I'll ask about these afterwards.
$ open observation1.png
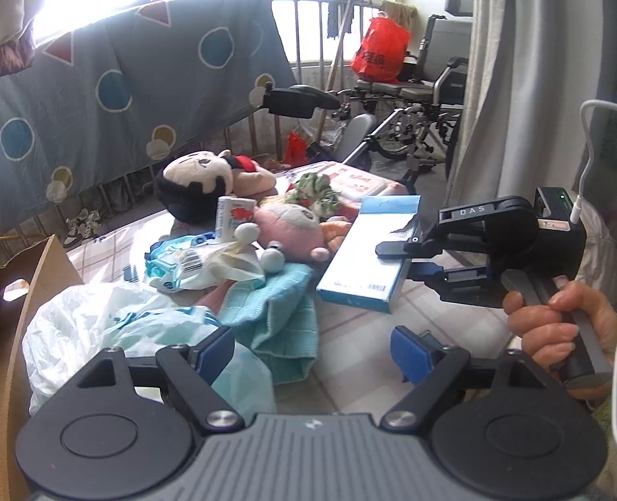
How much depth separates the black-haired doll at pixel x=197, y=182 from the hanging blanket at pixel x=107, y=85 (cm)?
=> 56.3
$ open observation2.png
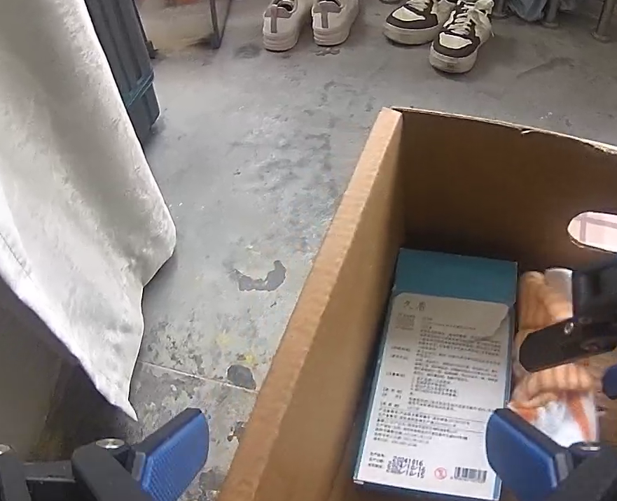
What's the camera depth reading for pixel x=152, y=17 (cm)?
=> 126.3
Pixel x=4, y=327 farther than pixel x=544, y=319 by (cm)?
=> 35.5
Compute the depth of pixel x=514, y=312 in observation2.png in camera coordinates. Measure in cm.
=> 26.2
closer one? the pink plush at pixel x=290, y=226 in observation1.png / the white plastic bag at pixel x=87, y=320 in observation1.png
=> white plastic bag
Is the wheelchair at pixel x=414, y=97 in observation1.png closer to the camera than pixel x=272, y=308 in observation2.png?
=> Nope
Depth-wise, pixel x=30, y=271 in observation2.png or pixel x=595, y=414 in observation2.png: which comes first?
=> pixel x=595, y=414 in observation2.png
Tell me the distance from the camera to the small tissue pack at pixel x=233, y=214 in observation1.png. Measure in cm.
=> 36.5
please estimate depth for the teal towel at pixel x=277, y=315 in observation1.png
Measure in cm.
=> 26.1
